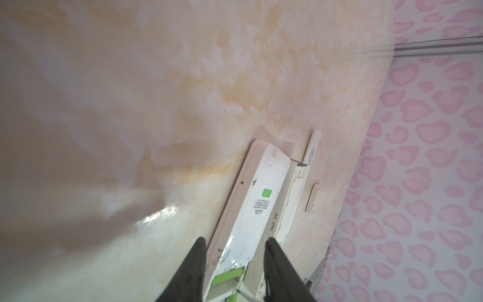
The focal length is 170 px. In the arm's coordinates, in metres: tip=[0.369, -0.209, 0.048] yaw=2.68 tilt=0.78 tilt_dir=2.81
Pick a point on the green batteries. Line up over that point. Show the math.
Green batteries: pixel (226, 277)
Going straight down, the gripper lands at: (193, 212)
Error right in the picture: about 0.017 m
Error up in the picture: about -0.068 m
Picture right, in the arm's axes = (cos(yaw), sin(yaw)) = (cos(2.68), sin(2.68)) = (-0.895, 0.445)
Picture up, in the arm's axes = (-sin(yaw), cos(yaw)) = (-0.445, -0.895)
Move = error right * picture right + error up * picture up = 0.017 * (-0.895, 0.445) + (-0.068) * (-0.445, -0.895) = (0.015, 0.068) m
New position = tip + move = (0.369, -0.209) + (0.015, 0.068) = (0.384, -0.141) m
Distance to move = sqrt(0.015^2 + 0.068^2) = 0.070 m
Already lined up (within 0.02 m)? 0.070 >= 0.02, so no
